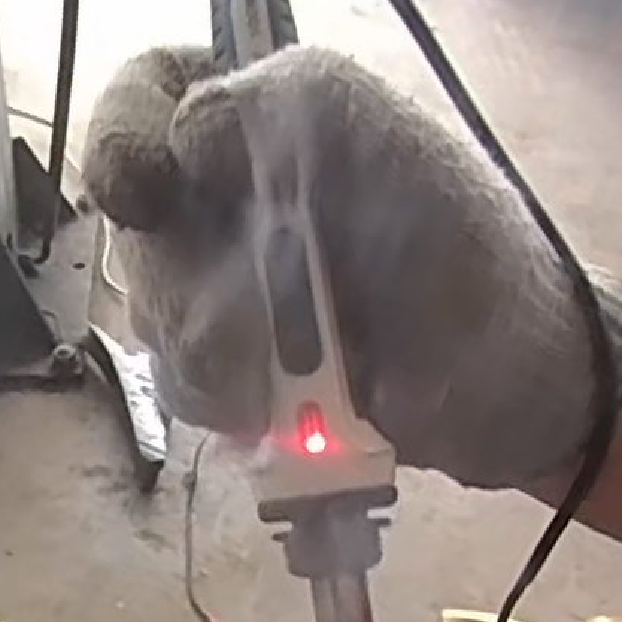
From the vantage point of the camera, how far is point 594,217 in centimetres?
196.3

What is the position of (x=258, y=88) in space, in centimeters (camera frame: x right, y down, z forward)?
(-1.0, -4.2, 20.1)

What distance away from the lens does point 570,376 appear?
249 mm

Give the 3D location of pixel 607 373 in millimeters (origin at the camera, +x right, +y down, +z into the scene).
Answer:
(70, 15, 253)

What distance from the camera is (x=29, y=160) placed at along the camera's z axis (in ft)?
5.00

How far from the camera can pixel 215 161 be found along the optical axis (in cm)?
20.4

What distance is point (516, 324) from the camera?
0.765 ft

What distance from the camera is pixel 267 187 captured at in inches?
8.16

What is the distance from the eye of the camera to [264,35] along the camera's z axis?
224mm

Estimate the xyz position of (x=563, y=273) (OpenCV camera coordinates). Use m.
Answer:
(0.057, -0.008, 0.245)

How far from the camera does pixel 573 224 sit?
6.358 feet

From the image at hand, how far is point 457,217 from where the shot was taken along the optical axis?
0.21m
